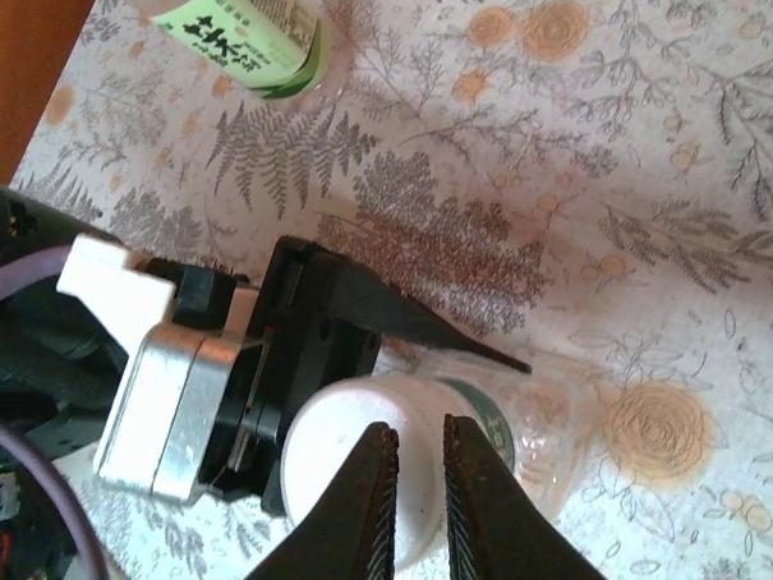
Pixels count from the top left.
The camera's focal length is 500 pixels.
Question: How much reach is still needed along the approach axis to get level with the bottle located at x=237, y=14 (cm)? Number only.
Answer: 21.7

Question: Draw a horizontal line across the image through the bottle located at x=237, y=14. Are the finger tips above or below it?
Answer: below

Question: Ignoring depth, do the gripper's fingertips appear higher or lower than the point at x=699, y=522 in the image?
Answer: higher

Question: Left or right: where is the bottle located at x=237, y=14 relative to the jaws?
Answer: left

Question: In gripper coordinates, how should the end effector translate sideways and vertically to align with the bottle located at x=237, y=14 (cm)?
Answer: left: 9.3; up: 7.8

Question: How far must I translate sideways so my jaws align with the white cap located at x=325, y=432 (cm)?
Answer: left: 2.0

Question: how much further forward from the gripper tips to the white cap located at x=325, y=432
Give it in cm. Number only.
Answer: 0.7

